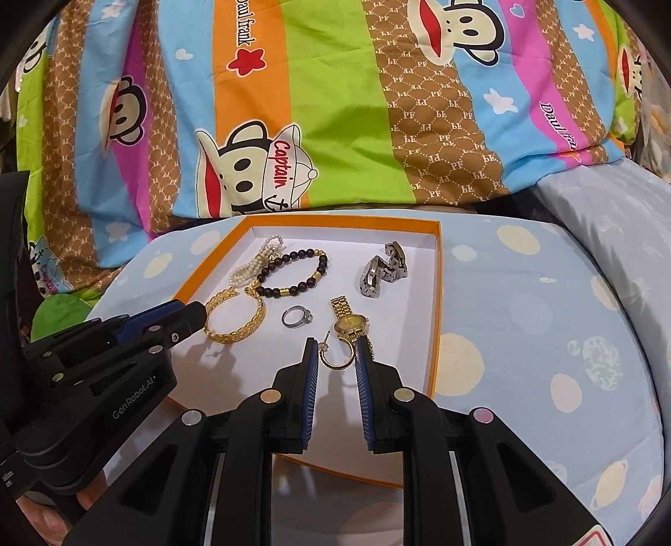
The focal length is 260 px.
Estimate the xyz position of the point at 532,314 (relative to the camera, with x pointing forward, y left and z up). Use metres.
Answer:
(0.161, -0.154, -0.025)

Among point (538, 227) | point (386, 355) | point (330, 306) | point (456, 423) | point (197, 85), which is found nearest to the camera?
point (456, 423)

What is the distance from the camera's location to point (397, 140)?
343mm

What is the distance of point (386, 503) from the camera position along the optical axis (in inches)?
3.83

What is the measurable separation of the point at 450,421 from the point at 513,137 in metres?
0.417

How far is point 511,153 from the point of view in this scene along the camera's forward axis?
269 millimetres

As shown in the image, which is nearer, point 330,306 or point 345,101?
point 330,306

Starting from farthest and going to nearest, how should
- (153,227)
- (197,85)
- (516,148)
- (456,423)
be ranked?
(153,227) → (197,85) → (516,148) → (456,423)

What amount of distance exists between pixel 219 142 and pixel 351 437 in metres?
0.426

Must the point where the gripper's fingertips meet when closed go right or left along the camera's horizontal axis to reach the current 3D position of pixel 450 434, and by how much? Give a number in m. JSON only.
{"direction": "right", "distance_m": 0.034}

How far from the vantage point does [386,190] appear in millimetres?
352

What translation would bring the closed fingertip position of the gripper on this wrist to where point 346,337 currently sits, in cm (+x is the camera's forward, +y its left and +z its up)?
(4.7, -0.5, -0.1)

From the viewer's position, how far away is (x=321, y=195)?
0.364 meters

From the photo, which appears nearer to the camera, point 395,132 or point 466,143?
point 466,143

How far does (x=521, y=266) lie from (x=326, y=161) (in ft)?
1.008

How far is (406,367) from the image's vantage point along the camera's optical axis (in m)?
0.156

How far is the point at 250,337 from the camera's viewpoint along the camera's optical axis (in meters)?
0.193

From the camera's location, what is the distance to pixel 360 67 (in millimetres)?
304

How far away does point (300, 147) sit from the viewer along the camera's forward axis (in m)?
0.361

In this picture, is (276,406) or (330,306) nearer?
(276,406)

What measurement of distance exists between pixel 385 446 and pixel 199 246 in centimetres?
32.7

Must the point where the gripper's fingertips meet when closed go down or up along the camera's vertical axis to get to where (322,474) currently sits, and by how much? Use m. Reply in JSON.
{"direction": "down", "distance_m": 0.068}

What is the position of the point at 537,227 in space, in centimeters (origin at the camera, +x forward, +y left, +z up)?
(23.7, -24.0, 6.6)

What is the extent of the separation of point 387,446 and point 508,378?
11.9cm

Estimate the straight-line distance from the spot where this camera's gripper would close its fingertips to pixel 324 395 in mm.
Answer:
41

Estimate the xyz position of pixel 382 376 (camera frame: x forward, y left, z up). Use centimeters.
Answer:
(8.9, -1.6, -3.4)

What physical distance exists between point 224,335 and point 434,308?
165 millimetres
